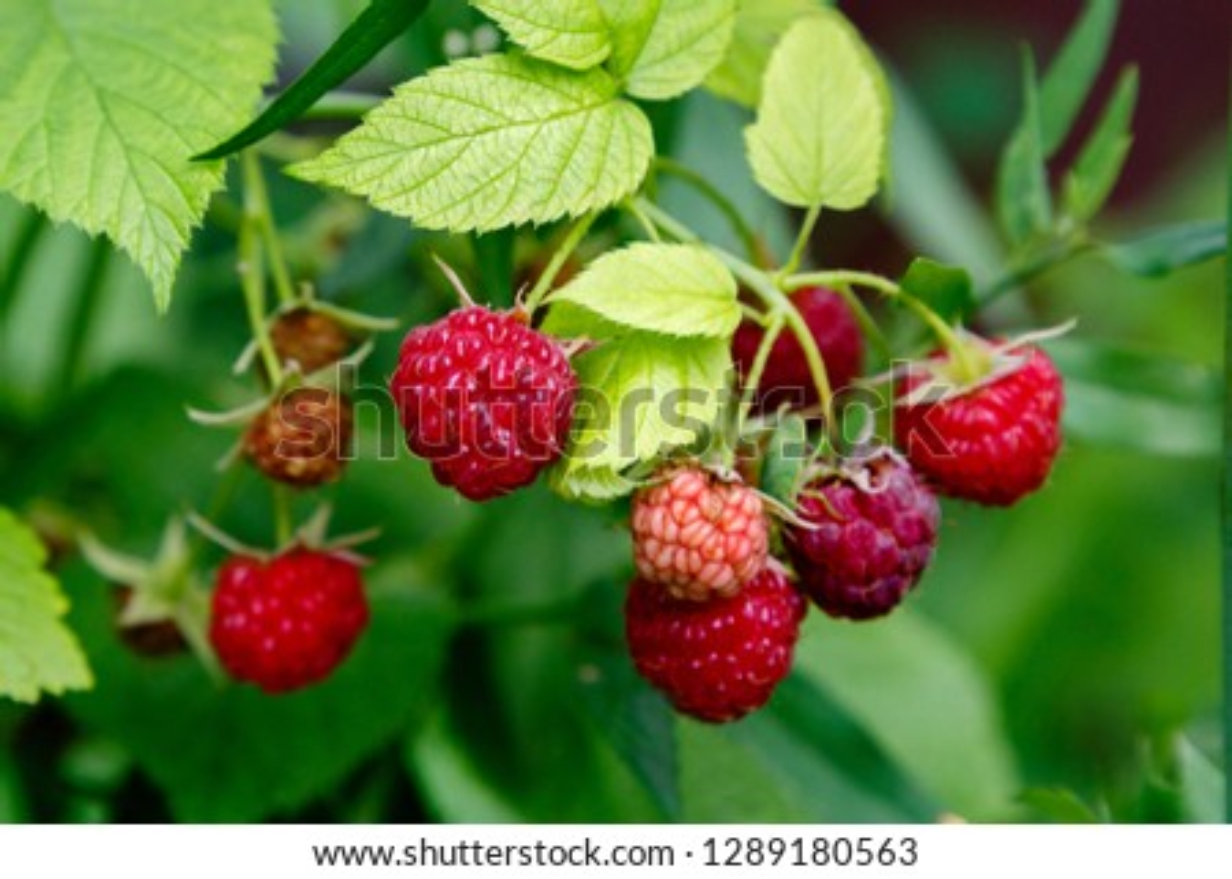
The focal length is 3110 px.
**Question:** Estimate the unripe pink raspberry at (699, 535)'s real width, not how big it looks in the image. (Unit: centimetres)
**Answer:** 1.5

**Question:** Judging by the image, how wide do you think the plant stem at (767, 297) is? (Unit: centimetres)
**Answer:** 0.2

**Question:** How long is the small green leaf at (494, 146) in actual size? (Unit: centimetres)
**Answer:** 3.8

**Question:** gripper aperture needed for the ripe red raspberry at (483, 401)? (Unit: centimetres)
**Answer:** 1.9

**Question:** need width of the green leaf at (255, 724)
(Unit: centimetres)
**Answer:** 4.1

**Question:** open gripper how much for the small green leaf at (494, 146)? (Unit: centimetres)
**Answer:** 1.8

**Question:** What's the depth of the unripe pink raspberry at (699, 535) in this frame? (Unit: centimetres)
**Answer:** 32.8

